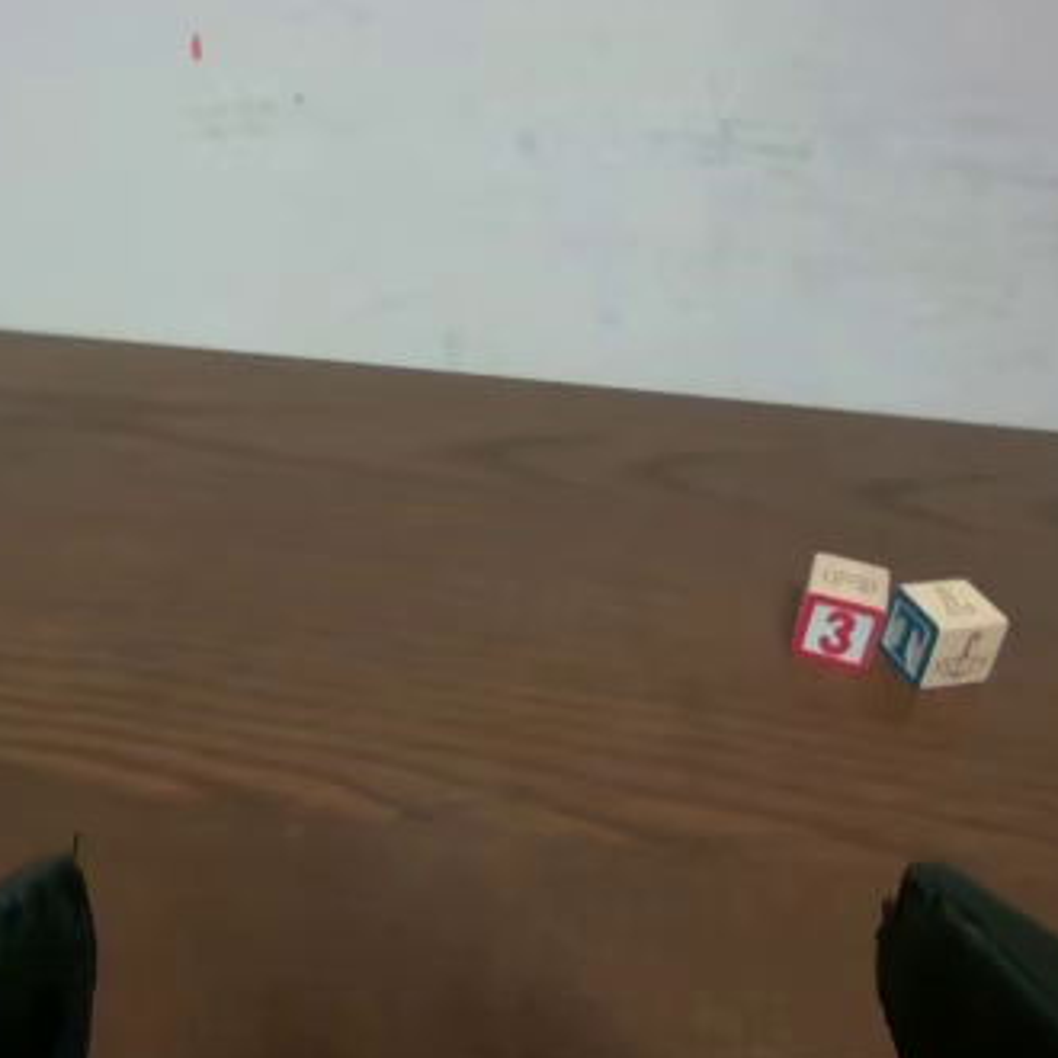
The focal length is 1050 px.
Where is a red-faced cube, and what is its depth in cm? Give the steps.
Location: (844, 607)
Endpoints: (829, 660), (856, 561)
Size in the image = sqrt((856 - 829)^2 + (660 - 561)^2) = 103 px
True size: about 3.9 cm
Depth = focal length * true size / size in the image = 1050 * 3.9 / 103 = 39.8 cm
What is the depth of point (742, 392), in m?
0.597
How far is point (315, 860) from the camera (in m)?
0.303
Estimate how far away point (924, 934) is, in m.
0.086
